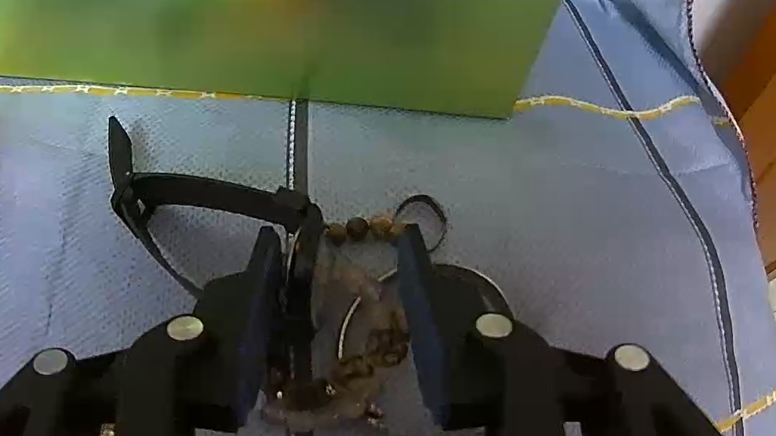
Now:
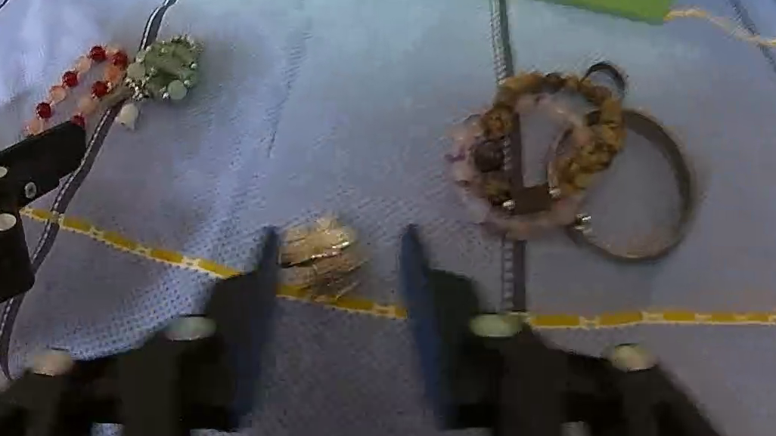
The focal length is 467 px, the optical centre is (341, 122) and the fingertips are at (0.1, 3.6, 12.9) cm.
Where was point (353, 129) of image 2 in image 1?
[131, 301]
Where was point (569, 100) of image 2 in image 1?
[372, 254]
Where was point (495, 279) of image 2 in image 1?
out of view
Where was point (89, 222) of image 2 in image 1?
out of view
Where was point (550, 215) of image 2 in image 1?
[334, 410]
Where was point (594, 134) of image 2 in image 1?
[388, 314]
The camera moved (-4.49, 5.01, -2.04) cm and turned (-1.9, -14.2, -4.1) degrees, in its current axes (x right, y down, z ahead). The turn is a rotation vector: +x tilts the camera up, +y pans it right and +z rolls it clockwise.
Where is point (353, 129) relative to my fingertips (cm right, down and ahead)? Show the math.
Same point in image 1: (131, 301)
Lens distortion: too large to triangulate
Depth by eye ≈ 17.2 cm
Right of the camera = (x - centre x) · depth / focal length = (353 - 341) · 17.2 / 467 = 0.4 cm
Down from the camera = (y - centre y) · depth / focal length = (129 - 122) · 17.2 / 467 = 0.3 cm
Offset = (right, down, depth) - fingertips = (0.4, 0.3, 17.2) - (0.1, 3.6, 12.9) = (0.3, -3.3, 4.3) cm
If I closed now, would that point be between the fingertips? no
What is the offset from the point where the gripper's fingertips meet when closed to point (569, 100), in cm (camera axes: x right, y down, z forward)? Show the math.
Same point in image 1: (372, 254)
Lens distortion: large, but it has little effect on this depth
Corrected for the turn = (372, 254) rotated by (1.9, 14.2, 4.1) degrees = (482, 249)
Parallax in y = 249 - 100 = 149 px
Pixels from centre = 249 - 122 = 127 px
Depth = (focal length · move down - pixels from centre · move ahead) / parallax = (467 · 5.01 - 127 · (-2.04)) / 149 = (2339.67 - (-259.08)) / 149 = 2598.75 / 149 = 17.4 cm
Right of the camera ≈ 9.3 cm
Down from the camera ≈ -0.9 cm
Offset = (right, down, depth) - fingertips = (9.3, -0.9, 17.4) - (0.1, 3.6, 12.9) = (9.2, -4.5, 4.5) cm
If I closed now, would that point be between the fingertips? no
